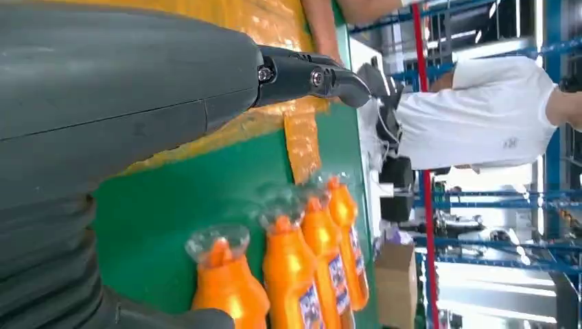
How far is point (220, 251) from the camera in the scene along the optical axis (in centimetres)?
28.1

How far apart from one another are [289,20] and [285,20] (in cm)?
1.8

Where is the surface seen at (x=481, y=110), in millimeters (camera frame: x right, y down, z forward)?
(689, -206, 1079)

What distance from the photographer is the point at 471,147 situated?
1134 mm

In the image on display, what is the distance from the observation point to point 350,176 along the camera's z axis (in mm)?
772

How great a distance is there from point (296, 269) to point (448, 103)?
102.0 cm

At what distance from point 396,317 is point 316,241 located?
0.62 metres

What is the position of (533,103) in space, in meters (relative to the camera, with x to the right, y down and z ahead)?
(0.839, -0.223, 1.022)

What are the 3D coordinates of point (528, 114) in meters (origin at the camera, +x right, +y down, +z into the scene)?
(0.830, -0.186, 1.033)

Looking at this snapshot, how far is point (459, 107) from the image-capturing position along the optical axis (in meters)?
1.11

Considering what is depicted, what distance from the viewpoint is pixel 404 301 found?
88.4 cm

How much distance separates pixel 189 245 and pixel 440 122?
1121 millimetres

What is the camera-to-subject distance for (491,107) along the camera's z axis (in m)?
1.06

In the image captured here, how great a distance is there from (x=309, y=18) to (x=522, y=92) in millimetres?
897

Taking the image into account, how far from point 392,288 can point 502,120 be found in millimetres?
731

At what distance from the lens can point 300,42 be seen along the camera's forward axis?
548 mm

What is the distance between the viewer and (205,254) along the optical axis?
0.28 m

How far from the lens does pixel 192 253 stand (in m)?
0.28
